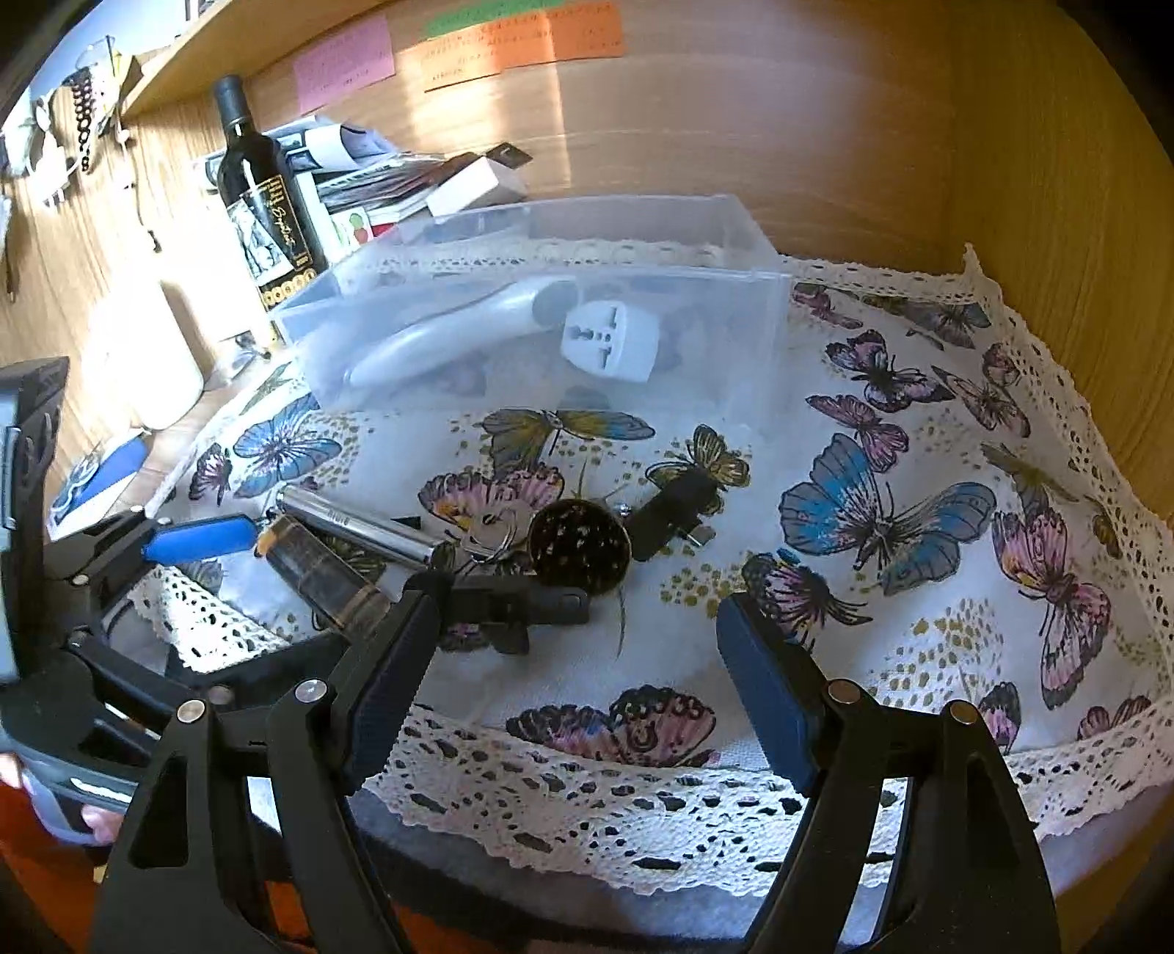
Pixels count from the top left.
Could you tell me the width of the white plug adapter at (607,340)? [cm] 4.0 cm wide.
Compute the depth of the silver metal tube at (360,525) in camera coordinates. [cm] 16.2 cm.
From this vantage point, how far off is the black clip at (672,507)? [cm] Depth: 16.6 cm.
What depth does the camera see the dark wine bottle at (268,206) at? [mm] It's 260 mm away.
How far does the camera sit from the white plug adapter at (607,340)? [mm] The white plug adapter at (607,340) sits about 181 mm away.
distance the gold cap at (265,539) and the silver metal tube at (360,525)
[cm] Somewhere around 5.3 cm.
